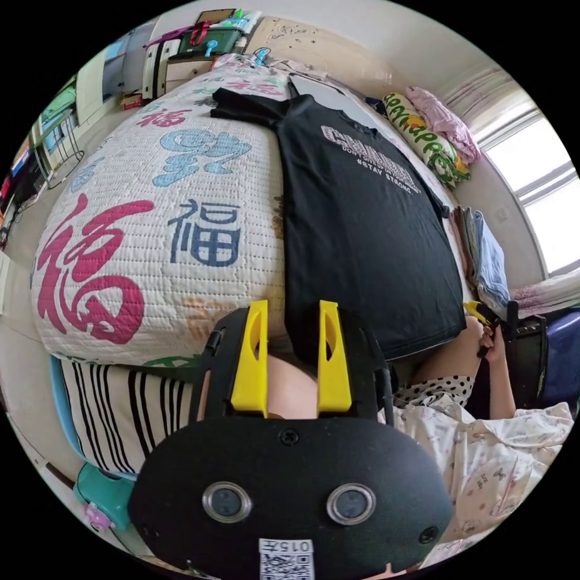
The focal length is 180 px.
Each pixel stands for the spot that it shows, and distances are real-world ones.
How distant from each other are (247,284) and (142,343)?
231 mm

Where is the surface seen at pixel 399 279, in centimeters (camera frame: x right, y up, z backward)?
(27.7, 3.1, -39.5)

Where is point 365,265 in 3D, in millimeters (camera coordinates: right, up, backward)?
(162, 55, -358)

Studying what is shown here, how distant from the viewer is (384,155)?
0.634 metres

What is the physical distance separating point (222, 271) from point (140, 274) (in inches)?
5.24

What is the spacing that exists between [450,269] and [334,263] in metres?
0.660

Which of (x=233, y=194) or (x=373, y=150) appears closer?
(x=233, y=194)

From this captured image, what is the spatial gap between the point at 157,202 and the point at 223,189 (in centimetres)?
13.3

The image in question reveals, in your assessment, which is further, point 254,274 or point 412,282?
point 412,282

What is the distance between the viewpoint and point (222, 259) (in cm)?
26.5

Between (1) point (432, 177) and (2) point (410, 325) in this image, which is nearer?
(2) point (410, 325)

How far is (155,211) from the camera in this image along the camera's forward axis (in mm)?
241

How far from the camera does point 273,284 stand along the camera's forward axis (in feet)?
0.955

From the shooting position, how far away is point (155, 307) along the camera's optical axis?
0.740 ft

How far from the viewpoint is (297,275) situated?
0.974 feet

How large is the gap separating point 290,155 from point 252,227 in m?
0.276

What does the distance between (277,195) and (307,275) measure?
0.673 ft

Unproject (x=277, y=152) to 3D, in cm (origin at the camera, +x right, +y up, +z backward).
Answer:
(-3.7, 38.1, -40.5)

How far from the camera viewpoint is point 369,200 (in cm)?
44.1

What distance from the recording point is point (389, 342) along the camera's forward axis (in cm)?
33.3

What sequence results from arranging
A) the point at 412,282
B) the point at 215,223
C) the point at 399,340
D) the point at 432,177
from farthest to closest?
the point at 432,177 > the point at 412,282 > the point at 399,340 > the point at 215,223

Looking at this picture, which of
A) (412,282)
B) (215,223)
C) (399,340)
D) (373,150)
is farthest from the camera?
(373,150)

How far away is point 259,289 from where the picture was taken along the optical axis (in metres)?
0.283
